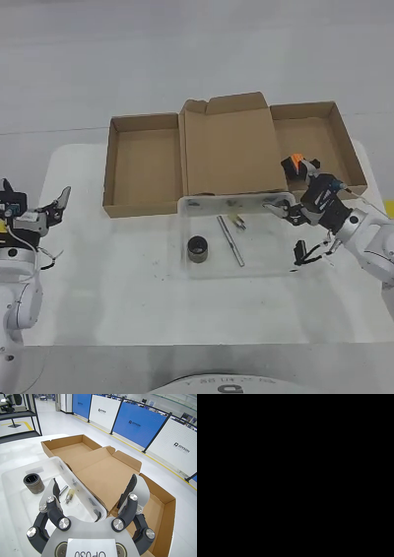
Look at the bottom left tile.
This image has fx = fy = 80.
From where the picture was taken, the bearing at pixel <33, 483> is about 26cm away.
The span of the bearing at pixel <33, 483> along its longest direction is 8cm.
